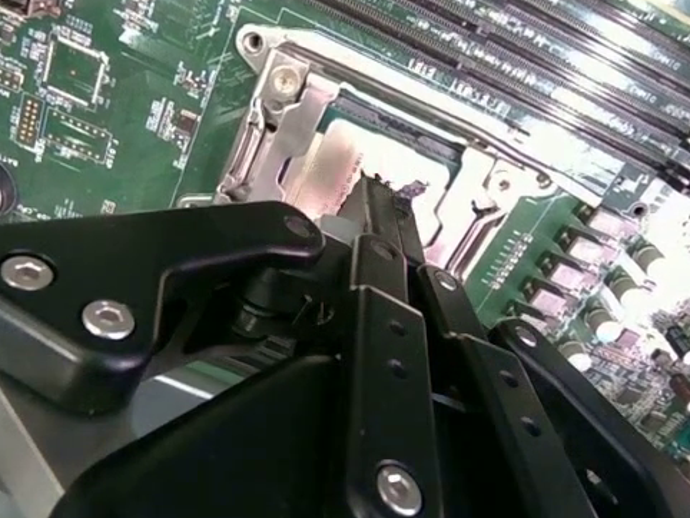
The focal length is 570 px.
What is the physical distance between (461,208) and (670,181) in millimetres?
60

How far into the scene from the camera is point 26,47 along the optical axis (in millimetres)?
159

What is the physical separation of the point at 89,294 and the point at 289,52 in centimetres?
10.3

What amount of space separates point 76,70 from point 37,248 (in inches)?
4.23

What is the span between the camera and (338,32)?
6.01 inches

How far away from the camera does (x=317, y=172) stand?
0.544 feet

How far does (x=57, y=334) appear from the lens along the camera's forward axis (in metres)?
0.07

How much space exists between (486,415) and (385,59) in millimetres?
106

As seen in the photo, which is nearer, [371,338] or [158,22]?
[371,338]

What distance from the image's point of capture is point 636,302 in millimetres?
181

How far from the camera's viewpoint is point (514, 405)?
87mm

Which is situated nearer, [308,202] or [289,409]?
[289,409]

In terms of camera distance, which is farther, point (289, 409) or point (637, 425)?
point (637, 425)

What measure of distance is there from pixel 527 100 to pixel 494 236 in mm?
43

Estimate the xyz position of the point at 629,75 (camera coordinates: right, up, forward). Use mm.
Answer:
(77, 50, 154)

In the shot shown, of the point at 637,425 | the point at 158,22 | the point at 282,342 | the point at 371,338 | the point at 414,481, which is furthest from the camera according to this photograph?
the point at 637,425

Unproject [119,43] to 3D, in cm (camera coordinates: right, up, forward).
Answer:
(-6.4, 6.1, 15.7)

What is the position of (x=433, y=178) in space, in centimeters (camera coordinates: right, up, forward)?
(2.6, 2.4, 16.6)

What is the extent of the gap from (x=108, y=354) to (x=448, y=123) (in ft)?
0.40

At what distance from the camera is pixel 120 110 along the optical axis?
166 millimetres

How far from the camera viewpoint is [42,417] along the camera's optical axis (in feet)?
0.22

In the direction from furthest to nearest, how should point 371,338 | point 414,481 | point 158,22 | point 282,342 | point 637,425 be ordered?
point 637,425 > point 158,22 > point 282,342 > point 371,338 > point 414,481

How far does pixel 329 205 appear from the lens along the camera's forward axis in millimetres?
170
